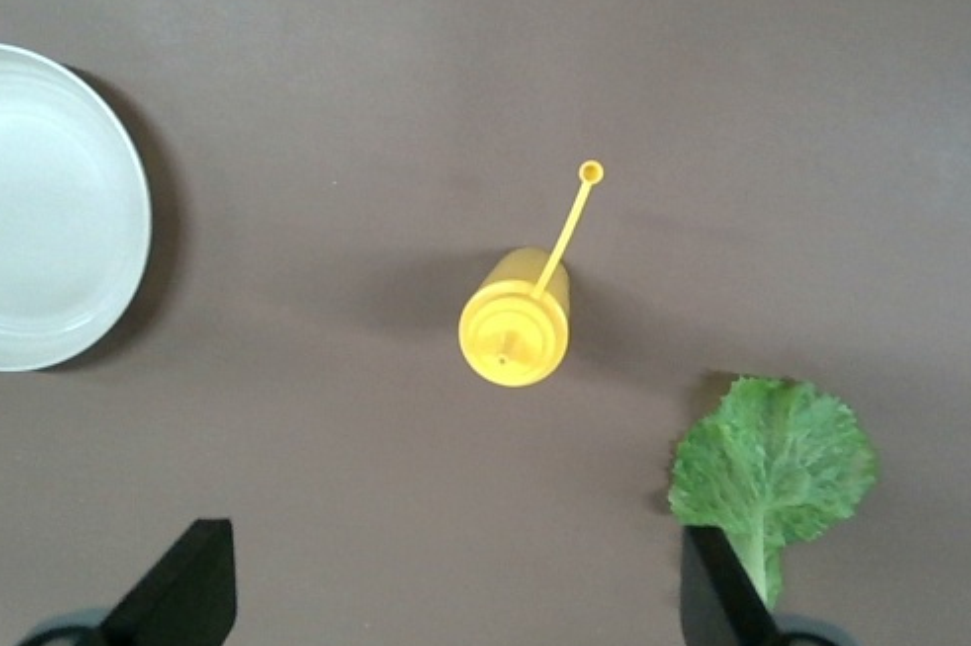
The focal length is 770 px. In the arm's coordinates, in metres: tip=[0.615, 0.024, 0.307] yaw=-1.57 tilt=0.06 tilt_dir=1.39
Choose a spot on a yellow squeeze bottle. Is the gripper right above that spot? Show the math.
Yellow squeeze bottle: at (513, 321)
Spot straight below the gripper: (509, 368)
Gap right in the image ≈ 0.002 m
Gap up in the image ≈ 0.019 m
Image right, in the arm's axes = (cos(yaw), sin(yaw)) = (cos(-1.57), sin(-1.57)) = (0.001, -1.000)
Image up, in the arm's axes = (-sin(yaw), cos(yaw)) = (1.000, 0.001)
Move = gap right × image right + gap up × image up = 0.002 × (0.001, -1.000) + 0.019 × (1.000, 0.001) = (0.019, -0.002) m
Goal = tip + move = (0.615, 0.024) + (0.019, -0.002) = (0.634, 0.022) m
Distance to move = √(0.019² + (-0.002)²) = 0.019 m
Lined up (within 0.02 m)? 0.019 < 0.02, so yes
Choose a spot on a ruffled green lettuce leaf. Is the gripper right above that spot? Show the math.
Ruffled green lettuce leaf: at (770, 461)
Spot straight below the gripper: (509, 368)
Gap right in the image ≈ 0.147 m
Gap up in the image ≈ -0.090 m
Image right, in the arm's axes = (cos(yaw), sin(yaw)) = (cos(-1.57), sin(-1.57)) = (0.001, -1.000)
Image up, in the arm's axes = (-sin(yaw), cos(yaw)) = (1.000, 0.001)
Move = gap right × image right + gap up × image up = 0.147 × (0.001, -1.000) + (-0.090) × (1.000, 0.001) = (-0.090, -0.147) m
Goal = tip + move = (0.615, 0.024) + (-0.090, -0.147) = (0.525, -0.123) m
Distance to move = √((-0.090)² + (-0.147)²) = 0.172 m
Lined up (within 0.02 m)? 0.172 ≥ 0.02, so no
